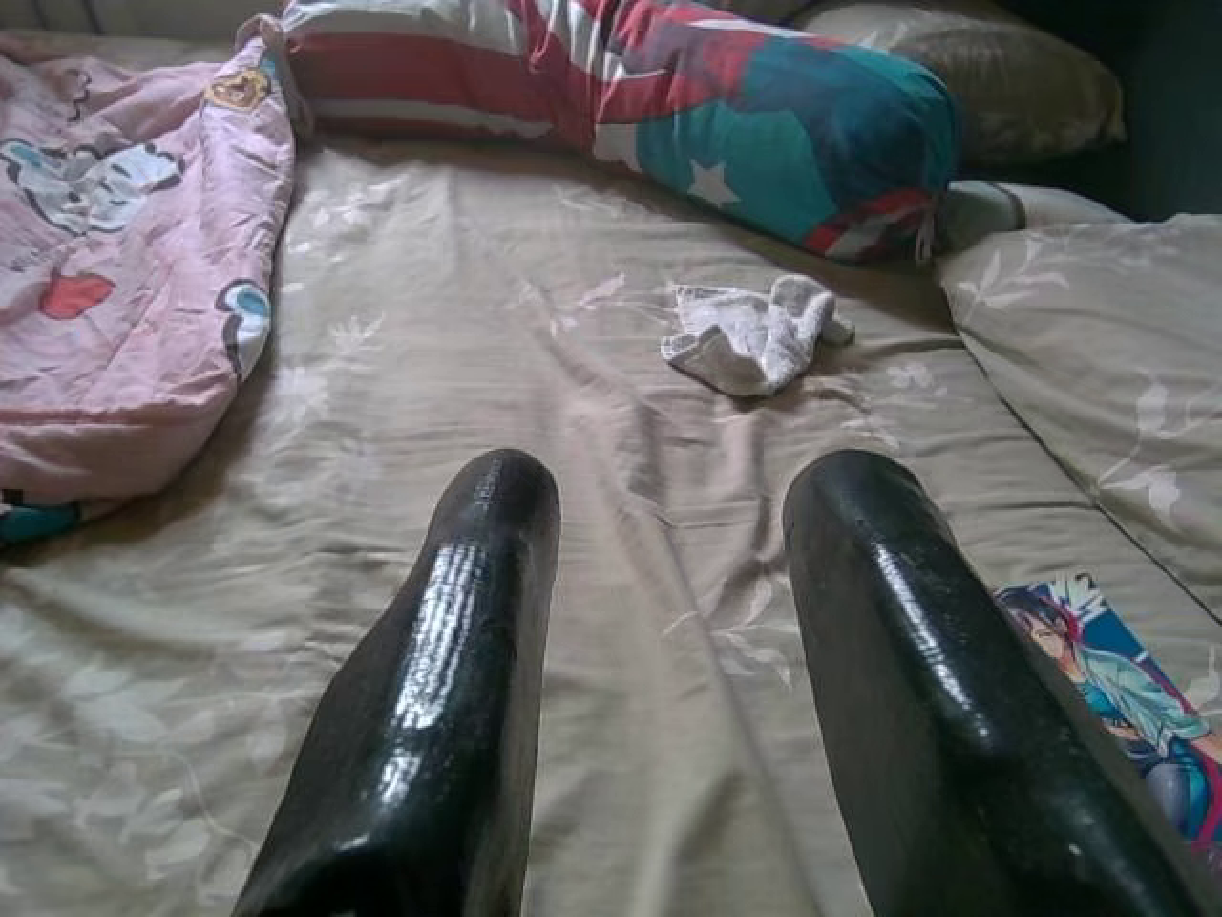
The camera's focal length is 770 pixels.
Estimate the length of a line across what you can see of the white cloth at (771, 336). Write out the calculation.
Actual size ≈ 17.8 cm
Opposite edges: (661, 346), (853, 329)
Apparent size = √((853 - 661)² + (346 - 329)²) = 193 px
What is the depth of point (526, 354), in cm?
63.5
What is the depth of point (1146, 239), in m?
0.661
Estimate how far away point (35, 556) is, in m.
0.439
